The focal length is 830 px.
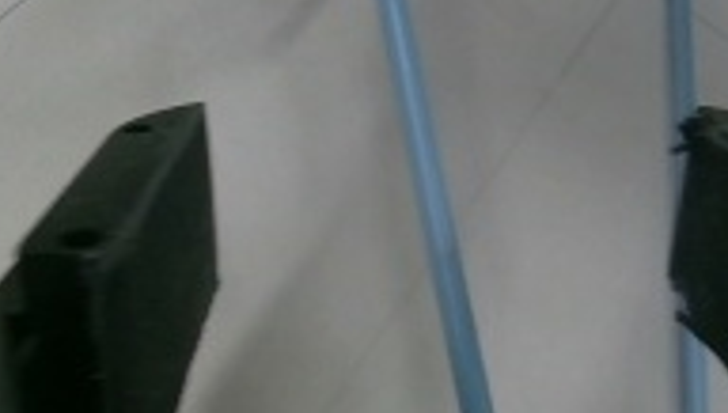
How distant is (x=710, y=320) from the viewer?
4.09 inches

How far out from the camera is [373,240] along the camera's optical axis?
0.153m

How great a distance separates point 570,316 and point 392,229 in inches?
1.47

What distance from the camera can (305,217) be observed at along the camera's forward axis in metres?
0.153

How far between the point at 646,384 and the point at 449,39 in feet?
0.267

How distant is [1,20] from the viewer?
0.523 feet

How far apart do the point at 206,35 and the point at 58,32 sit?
0.091 feet

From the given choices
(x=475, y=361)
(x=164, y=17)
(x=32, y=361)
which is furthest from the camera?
(x=164, y=17)

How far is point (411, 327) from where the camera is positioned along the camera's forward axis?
0.482 ft

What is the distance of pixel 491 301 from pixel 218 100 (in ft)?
0.212

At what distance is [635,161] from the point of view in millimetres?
172

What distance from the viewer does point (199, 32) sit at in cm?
16.6

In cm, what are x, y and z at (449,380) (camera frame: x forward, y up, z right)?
(14.4, -3.1, 1.5)

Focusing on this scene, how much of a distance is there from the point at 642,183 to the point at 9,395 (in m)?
0.136

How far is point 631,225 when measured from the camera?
0.541 ft

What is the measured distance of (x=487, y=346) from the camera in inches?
5.82

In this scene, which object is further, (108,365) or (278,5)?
(278,5)

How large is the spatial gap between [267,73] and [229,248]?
1.51 inches

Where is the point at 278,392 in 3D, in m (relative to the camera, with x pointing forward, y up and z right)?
(0.138, -0.031, -0.014)

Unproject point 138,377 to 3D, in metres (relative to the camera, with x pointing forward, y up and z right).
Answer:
(0.086, -0.018, -0.023)

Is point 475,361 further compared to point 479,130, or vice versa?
point 479,130

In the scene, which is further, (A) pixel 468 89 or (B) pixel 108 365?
(A) pixel 468 89

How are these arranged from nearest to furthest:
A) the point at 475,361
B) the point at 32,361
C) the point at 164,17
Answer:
1. the point at 32,361
2. the point at 475,361
3. the point at 164,17
